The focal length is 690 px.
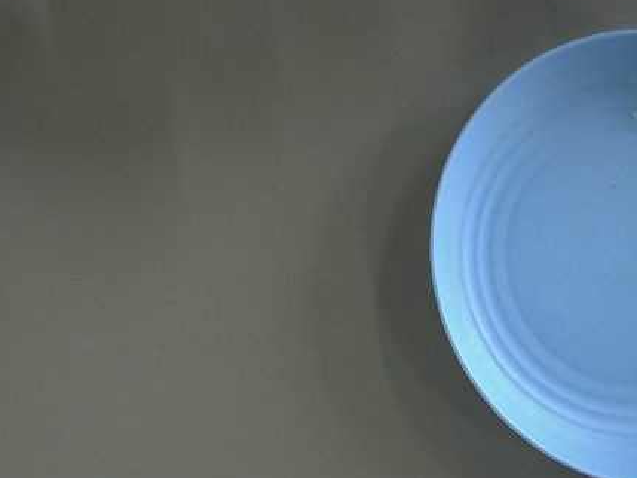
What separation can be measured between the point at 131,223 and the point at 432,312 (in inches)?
6.34

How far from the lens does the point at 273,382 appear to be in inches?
13.70

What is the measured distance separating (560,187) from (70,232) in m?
0.254

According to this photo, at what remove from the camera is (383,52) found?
1.213ft

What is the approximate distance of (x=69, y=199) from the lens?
0.354m

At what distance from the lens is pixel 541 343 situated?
35.1cm

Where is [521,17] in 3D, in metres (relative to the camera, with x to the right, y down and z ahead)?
(0.110, -0.120, 0.375)

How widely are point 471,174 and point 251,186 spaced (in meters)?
0.112

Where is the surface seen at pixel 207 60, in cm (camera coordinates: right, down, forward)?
(-5.8, -9.3, 36.5)

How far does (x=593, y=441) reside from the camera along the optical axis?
0.341 m

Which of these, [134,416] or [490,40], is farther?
[490,40]

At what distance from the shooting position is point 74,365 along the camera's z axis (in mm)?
345

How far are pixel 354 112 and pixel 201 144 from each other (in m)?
0.081

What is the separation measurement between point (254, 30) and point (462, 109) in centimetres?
11.7

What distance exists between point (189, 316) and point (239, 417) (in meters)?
0.057

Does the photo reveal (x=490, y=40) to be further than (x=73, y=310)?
Yes

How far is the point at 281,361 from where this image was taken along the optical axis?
349 mm

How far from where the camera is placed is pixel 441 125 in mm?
367

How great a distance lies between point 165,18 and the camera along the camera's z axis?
0.367 m

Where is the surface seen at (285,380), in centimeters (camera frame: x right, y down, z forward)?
(-1.7, 7.2, 34.8)

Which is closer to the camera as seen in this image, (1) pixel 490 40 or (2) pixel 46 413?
(2) pixel 46 413
